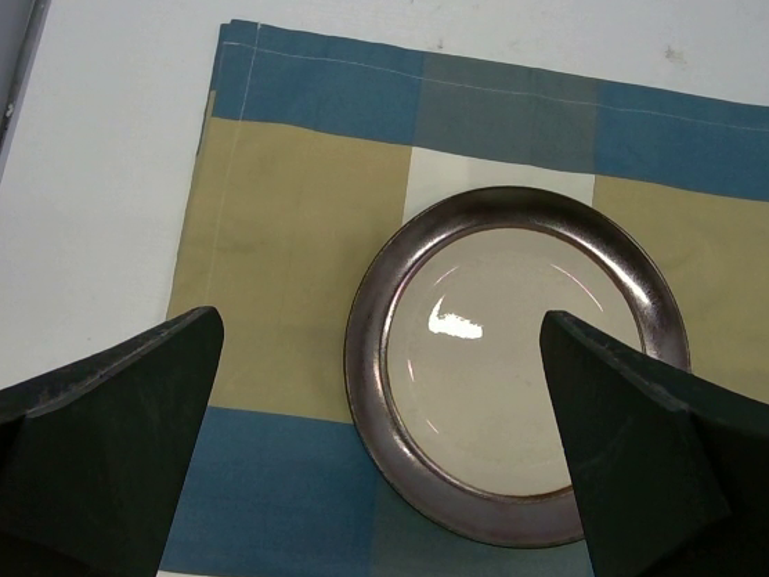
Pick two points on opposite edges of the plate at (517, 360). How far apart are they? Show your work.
Actual span ≈ 21.9 cm
Edge pixels: (410, 502), (596, 212)
Span in the image = sqrt((596 - 410)^2 + (502 - 212)^2) = 345 px
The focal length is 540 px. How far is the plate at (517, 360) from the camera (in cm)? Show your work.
Distance = focal length * actual span / span in the image = 540 * 21.9 / 345 = 34.3 cm
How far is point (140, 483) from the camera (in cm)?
10.4
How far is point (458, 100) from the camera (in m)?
0.401
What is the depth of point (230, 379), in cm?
34.0
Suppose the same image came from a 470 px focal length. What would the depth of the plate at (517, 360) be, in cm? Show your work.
Distance = focal length * actual span / span in the image = 470 * 21.9 / 345 = 29.8 cm
